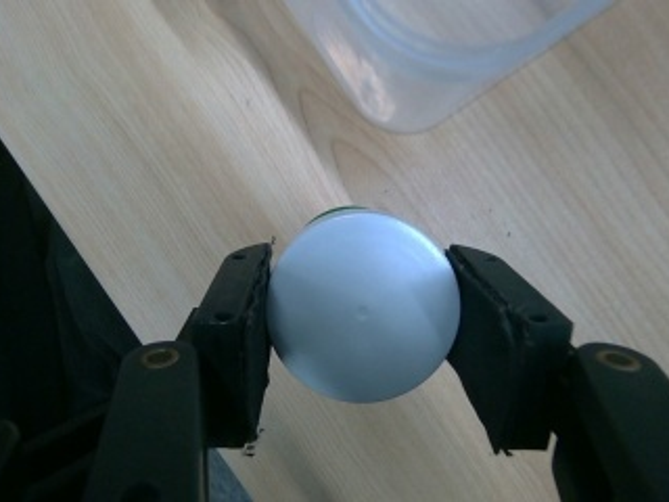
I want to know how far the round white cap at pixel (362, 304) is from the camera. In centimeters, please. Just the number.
8.6
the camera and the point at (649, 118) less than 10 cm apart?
no
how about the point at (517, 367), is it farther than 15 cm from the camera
no
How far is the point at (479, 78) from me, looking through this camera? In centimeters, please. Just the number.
21.3
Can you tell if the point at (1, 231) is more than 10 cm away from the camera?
yes
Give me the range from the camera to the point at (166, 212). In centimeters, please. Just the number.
21.6
